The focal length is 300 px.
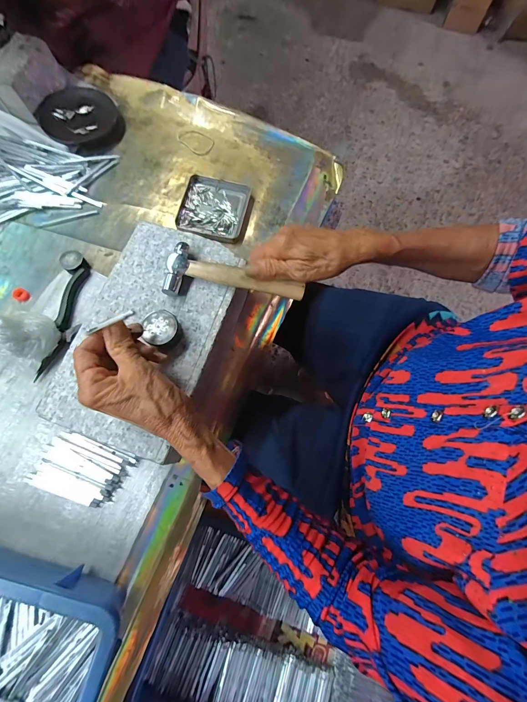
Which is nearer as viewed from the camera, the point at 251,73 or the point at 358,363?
the point at 358,363

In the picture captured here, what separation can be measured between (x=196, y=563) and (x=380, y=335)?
0.49m

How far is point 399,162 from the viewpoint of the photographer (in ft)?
3.79

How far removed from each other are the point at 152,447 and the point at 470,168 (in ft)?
4.85

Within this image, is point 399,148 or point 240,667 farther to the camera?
point 399,148

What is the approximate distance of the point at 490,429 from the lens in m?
0.21

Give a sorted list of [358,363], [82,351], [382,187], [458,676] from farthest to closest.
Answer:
[382,187] > [358,363] > [82,351] > [458,676]

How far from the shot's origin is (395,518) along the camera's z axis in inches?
10.63

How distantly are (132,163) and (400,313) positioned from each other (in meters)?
0.49

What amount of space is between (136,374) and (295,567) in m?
0.20

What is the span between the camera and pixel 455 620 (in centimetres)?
17.8

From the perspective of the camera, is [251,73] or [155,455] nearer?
[155,455]

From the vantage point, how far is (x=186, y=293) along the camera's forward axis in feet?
1.10

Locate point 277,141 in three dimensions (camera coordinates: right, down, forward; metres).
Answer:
(0.023, -0.342, 0.490)

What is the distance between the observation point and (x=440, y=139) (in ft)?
3.96

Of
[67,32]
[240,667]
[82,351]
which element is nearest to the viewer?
[82,351]

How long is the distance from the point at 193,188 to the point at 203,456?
40.9 cm

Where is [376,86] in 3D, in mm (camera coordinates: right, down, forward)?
(486, -1142, 1295)

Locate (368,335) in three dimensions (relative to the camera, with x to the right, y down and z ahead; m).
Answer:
(0.161, -0.024, 0.459)

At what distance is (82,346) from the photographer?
24.8 cm

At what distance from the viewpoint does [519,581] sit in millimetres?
156

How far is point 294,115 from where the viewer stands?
4.076ft

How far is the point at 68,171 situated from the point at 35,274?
178 millimetres
